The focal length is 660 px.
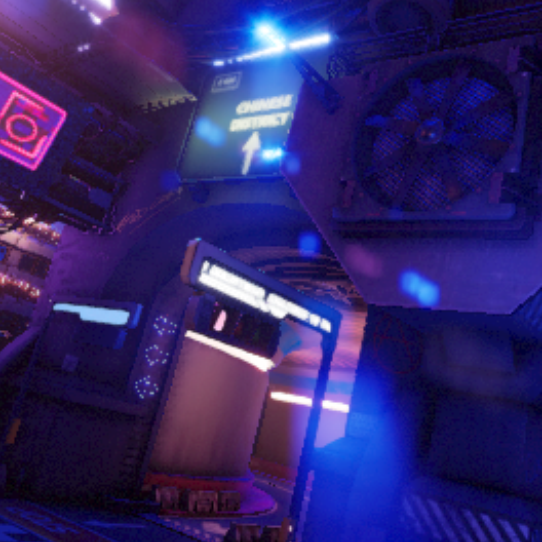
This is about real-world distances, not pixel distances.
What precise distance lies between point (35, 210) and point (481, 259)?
2093cm

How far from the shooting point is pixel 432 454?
613 inches

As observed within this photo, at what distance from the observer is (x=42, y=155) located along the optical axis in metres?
26.2

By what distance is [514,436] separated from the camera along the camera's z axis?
47.8 feet

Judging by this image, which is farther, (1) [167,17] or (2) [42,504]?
(1) [167,17]

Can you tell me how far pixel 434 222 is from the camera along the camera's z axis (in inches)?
516

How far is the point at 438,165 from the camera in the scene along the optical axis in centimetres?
1353

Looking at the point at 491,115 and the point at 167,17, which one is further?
the point at 167,17

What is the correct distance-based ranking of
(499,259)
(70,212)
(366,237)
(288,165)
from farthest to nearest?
(70,212)
(288,165)
(366,237)
(499,259)

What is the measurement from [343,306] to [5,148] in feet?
58.0

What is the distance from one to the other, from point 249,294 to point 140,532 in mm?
14556

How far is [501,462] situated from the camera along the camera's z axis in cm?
1455

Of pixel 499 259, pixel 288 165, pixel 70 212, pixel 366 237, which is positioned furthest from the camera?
pixel 70 212

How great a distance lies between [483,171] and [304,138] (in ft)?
18.2

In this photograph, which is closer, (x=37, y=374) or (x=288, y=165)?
(x=288, y=165)

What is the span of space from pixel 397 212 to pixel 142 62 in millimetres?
14363

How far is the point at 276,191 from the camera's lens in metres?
24.4

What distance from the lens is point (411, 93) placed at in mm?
14555

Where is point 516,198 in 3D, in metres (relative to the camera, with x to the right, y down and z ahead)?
(4.76, -1.46, 12.40)

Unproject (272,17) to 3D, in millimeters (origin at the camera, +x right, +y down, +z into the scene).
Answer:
(74, -10130, 25078)

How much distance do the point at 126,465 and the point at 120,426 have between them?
80.0 inches

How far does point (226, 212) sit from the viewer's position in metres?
26.7

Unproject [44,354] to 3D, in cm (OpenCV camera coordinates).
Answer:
(-982, 342, 2975)
